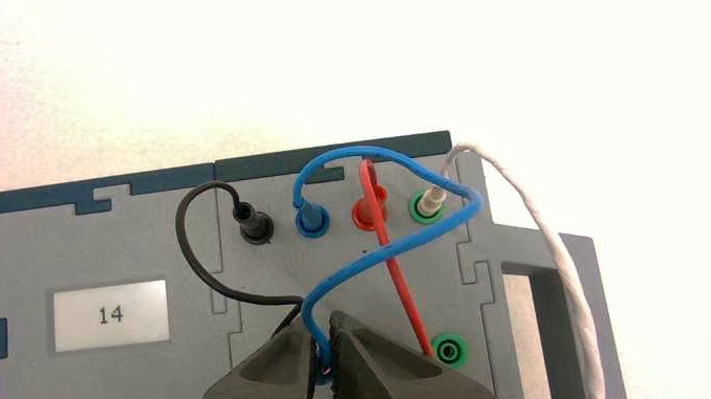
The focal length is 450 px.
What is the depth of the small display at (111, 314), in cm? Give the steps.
Real span ≈ 4.8 cm
Endpoints: (55, 321), (166, 309)
Span in the image = sqrt((166 - 55)^2 + (321 - 309)^2) = 112 px
Distance from the camera = focal length * real span / span in the image = 450 * 4.8 / 112 = 19.3 cm
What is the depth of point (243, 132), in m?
0.271
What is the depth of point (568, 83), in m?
0.233
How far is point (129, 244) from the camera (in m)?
0.188
